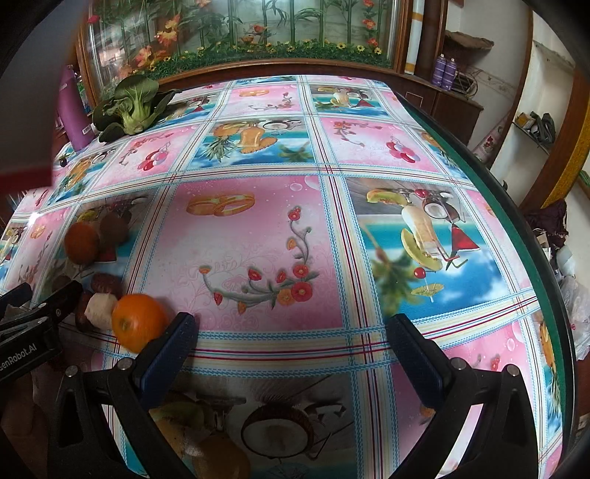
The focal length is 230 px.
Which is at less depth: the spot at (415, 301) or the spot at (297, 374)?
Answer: the spot at (297, 374)
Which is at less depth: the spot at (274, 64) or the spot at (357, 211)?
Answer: the spot at (357, 211)
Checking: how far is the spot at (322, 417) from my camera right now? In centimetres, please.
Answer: 8.4cm
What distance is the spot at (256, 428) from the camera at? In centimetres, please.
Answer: 8.0cm
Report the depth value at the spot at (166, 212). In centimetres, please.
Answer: 16.1cm
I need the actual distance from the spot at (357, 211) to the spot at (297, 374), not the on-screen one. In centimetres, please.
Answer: 11.9cm
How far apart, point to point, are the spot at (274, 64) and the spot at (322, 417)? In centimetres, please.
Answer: 122.8cm
